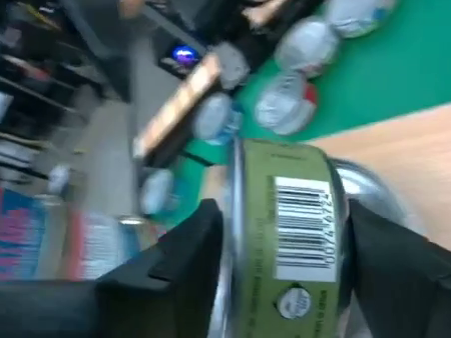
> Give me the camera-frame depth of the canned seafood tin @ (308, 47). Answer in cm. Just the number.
43.8
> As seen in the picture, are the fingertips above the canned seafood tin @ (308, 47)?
no
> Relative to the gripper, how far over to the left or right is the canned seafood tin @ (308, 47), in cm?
right: 6.8
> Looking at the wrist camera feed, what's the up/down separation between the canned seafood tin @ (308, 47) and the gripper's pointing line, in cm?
up: 5.1
